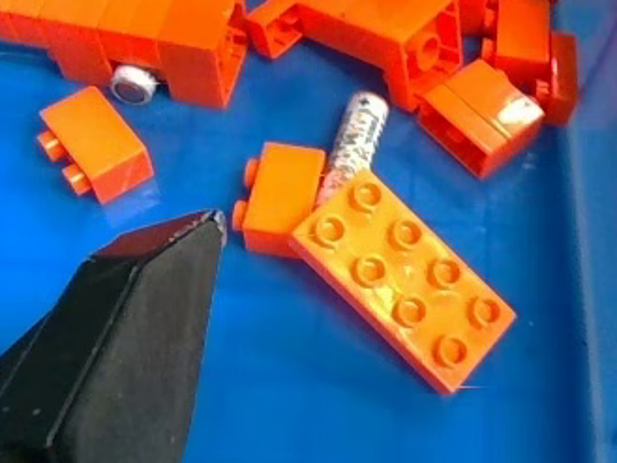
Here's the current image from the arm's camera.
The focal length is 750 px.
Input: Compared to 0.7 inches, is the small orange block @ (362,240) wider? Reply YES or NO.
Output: YES
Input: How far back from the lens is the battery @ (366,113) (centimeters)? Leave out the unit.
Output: 22.2
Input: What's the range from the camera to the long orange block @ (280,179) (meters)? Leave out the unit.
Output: 0.209
